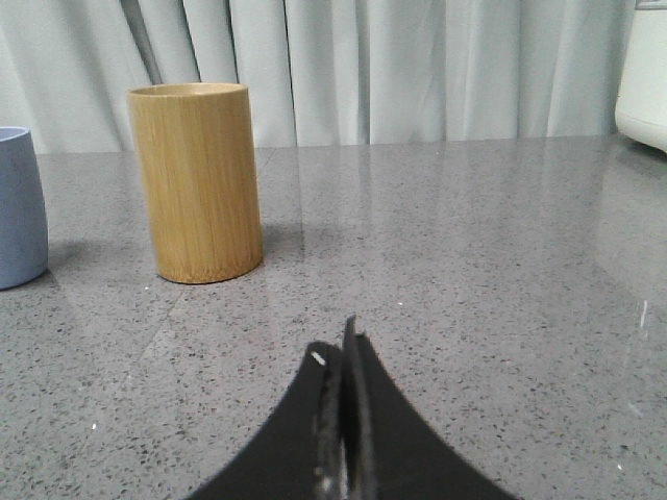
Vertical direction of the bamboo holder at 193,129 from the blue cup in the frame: up
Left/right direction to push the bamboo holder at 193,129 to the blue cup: left.
